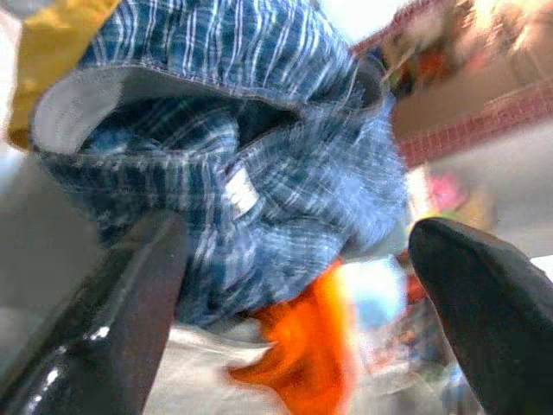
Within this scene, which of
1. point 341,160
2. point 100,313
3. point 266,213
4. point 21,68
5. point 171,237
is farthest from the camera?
point 341,160

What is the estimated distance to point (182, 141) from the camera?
220 mm

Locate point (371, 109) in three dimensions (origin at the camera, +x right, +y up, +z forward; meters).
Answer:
(0.081, 0.085, 0.309)

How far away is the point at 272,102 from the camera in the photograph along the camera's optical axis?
0.238 meters

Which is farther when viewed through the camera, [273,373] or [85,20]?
[273,373]

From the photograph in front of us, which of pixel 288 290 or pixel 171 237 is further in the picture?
pixel 288 290

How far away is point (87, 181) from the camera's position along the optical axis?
0.424ft

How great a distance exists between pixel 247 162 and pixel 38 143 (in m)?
0.140

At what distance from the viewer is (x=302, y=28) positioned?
0.276 metres

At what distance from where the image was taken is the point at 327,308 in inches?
10.93

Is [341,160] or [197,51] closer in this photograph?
[197,51]

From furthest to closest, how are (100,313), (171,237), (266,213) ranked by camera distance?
1. (266,213)
2. (171,237)
3. (100,313)

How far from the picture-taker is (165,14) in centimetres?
22.8

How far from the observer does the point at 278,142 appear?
10.73 inches

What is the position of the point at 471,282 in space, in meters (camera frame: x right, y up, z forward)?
(0.041, -0.016, 0.075)

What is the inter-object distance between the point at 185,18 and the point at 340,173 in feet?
0.619

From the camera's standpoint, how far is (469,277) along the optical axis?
0.250 ft

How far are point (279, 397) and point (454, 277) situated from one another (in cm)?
26.6

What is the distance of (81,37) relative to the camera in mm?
202

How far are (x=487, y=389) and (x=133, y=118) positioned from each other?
21.7 cm

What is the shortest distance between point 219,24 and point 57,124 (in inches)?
5.52

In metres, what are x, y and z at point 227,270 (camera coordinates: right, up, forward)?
(-0.019, -0.024, 0.133)

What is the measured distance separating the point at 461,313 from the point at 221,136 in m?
0.178
